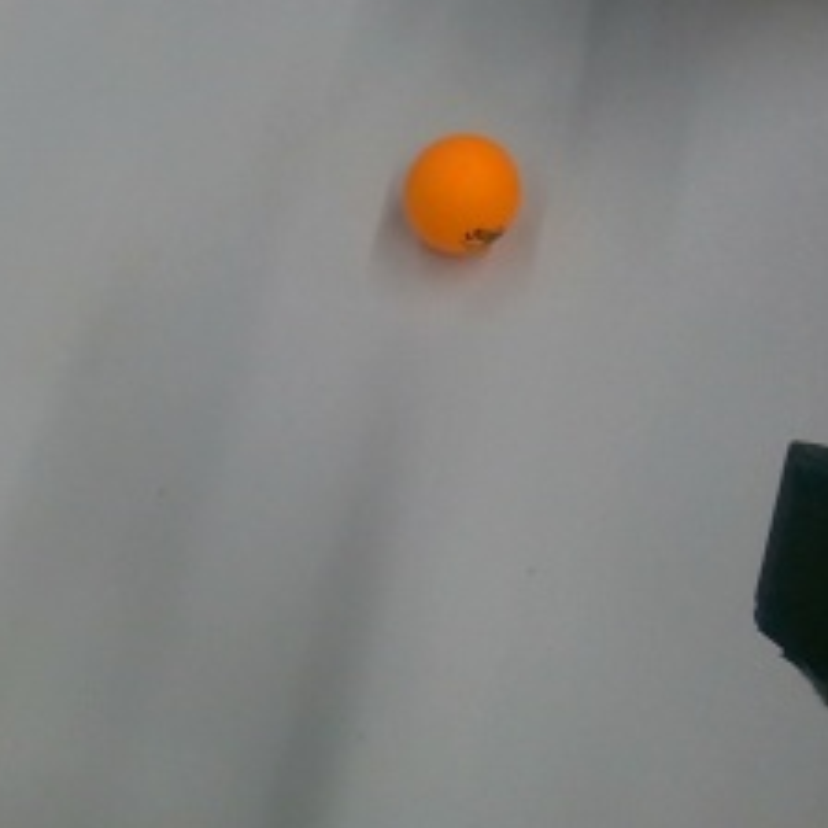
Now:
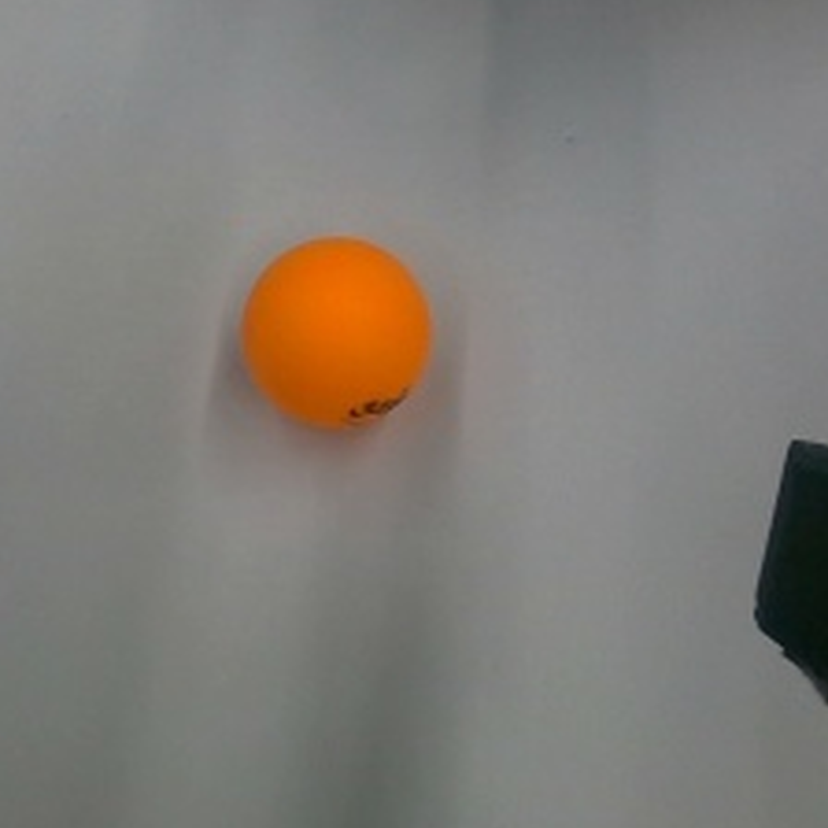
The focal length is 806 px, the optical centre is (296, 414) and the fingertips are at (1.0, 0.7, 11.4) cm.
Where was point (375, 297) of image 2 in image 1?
[489, 165]
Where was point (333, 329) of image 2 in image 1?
[462, 180]
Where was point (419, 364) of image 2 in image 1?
[512, 214]
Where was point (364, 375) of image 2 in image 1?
[477, 211]
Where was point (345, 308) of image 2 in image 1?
[470, 169]
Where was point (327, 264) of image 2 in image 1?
[461, 144]
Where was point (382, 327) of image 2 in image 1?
[492, 183]
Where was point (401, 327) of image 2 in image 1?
[503, 185]
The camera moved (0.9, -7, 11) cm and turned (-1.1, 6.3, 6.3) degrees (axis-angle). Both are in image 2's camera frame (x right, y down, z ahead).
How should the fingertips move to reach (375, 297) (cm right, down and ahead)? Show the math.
Match in image 1: (489, 165)
Lens distortion: small
Without the rotation = (489, 165) rotated by (1.1, -6.3, -6.3) degrees = (370, 138)
Shift in y = 138 - 297 = -159 px
Pixels from centre = 138 - 414 = -276 px
Depth = (focal length * move down - pixels from centre * move ahead) / shift = (806 * (-7) - (-276) * 11) / (-159) = (-5642 - (-3036)) / (-159) = -2606 / (-159) = 16.4 cm
Right of the camera = (x - centre x) * depth / focal length = (375 - 296) * 16.4 / 806 = 1.6 cm
Down from the camera = (y - centre y) * depth / focal length = (297 - 414) * 16.4 / 806 = -2.4 cm
Offset = (right, down, depth) - fingertips = (1.6, -2.4, 16.4) - (1.0, 0.7, 11.4) = (0.6, -3.1, 5.0) cm
Between the fingers? no
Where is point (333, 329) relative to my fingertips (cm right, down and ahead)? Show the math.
Match in image 1: (462, 180)
Lens distortion: small
Without the rotation = (462, 180) rotated by (1.1, -6.3, -6.3) degrees = (345, 155)
Shift in y = 155 - 329 = -174 px
Pixels from centre = 155 - 414 = -259 px
Depth = (focal length * move down - pixels from centre * move ahead) / shift = (806 * (-7) - (-259) * 11) / (-174) = (-5642 - (-2849)) / (-174) = -2793 / (-174) = 16.1 cm
Right of the camera = (x - centre x) * depth / focal length = (333 - 296) * 16.1 / 806 = 0.7 cm
Down from the camera = (y - centre y) * depth / focal length = (329 - 414) * 16.1 / 806 = -1.7 cm
Offset = (right, down, depth) - fingertips = (0.7, -1.7, 16.1) - (1.0, 0.7, 11.4) = (-0.3, -2.4, 4.7) cm
Between the fingers? no
